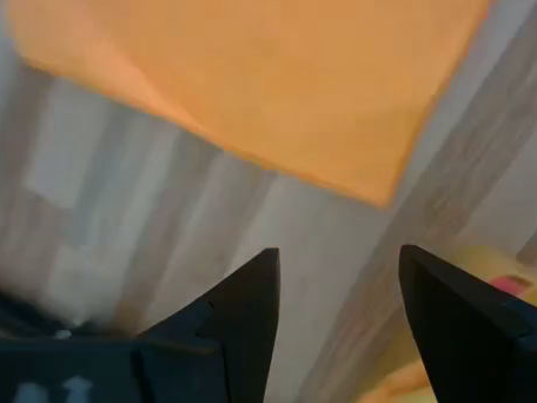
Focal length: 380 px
The up/down offset of the orange towel near [297, 68] from the tool axis, in the gripper's own frame, is 49 mm up.
In the pointing direction, the distance still to close between the jaws and the orange towel near [297, 68] is 171 mm.
Aligning the TCP with the orange towel near [297, 68] requires a shift to the left.
